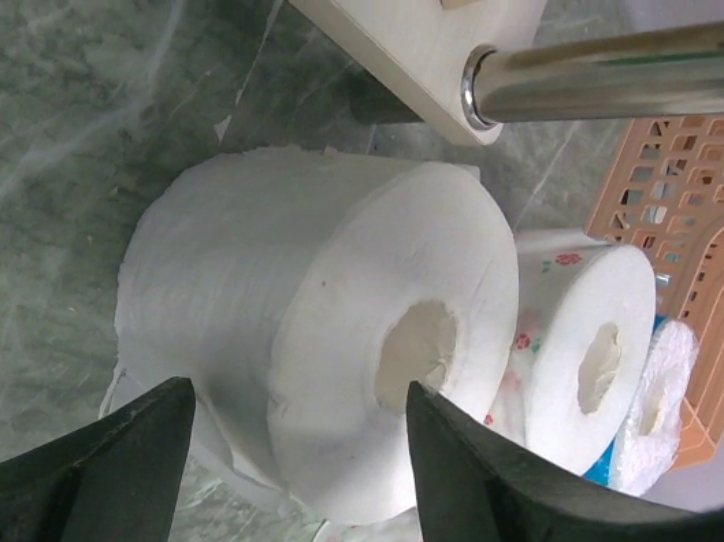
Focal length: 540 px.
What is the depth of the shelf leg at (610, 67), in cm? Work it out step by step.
Actual size ≈ 2.4 cm
Opposite edges: (608, 38), (614, 117)
Size in the image = √((614 − 608)² + (117 − 38)²) = 79 px
Depth = focal length × actual size ÷ size in the image = 540 × 2.4 ÷ 79 = 16.4 cm
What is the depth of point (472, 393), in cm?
18.7
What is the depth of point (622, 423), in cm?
27.2
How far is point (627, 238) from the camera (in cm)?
40.9
